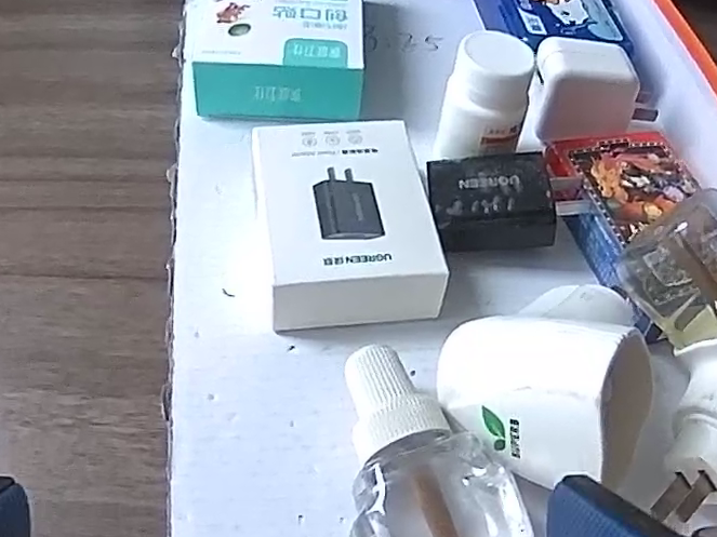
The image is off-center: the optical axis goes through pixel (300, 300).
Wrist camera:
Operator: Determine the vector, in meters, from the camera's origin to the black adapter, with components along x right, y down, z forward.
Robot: [0.071, -0.036, 0.279]
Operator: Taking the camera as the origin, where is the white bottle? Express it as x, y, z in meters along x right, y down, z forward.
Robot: [0.070, -0.077, 0.278]
